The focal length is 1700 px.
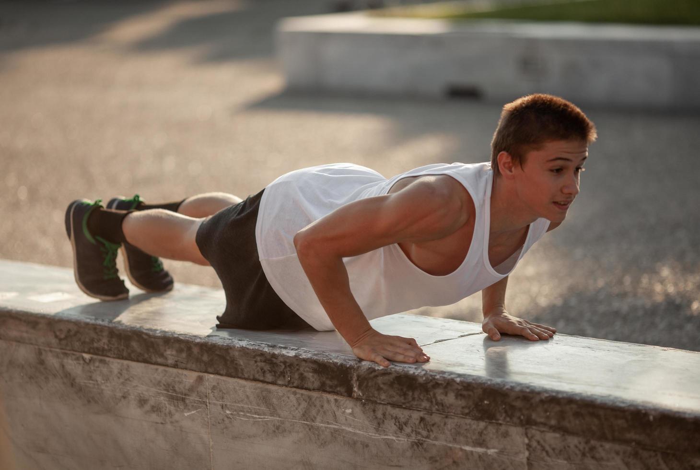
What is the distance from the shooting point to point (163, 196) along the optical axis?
12.9 m

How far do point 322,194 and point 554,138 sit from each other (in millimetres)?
1111

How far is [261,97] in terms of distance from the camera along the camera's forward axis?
69.1ft

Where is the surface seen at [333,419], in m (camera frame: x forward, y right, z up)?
(4.90, -0.05, -0.53)

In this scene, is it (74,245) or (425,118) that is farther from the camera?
(425,118)

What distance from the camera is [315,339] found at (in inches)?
213

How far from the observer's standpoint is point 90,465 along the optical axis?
591 centimetres

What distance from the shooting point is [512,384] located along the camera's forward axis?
4.36 metres

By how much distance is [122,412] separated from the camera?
224 inches

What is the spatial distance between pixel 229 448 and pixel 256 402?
0.24 m

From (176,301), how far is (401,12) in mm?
18366

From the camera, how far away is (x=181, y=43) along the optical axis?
28.5 meters

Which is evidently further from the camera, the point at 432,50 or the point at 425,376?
the point at 432,50

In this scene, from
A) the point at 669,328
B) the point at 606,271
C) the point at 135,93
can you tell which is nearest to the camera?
the point at 669,328

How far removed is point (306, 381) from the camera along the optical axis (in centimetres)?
495

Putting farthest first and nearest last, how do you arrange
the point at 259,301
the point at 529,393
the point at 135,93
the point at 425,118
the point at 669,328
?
the point at 135,93
the point at 425,118
the point at 669,328
the point at 259,301
the point at 529,393

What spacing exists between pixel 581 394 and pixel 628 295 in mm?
4806

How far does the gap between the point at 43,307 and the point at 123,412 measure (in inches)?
22.1

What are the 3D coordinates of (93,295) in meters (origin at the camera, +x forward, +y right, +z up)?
(6.32, -0.95, -0.22)

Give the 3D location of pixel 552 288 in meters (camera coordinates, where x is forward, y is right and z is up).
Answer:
(9.24, 1.10, -0.29)

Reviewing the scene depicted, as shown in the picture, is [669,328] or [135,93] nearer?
[669,328]

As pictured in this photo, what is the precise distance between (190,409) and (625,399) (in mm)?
1724

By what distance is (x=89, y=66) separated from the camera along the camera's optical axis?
25031 mm
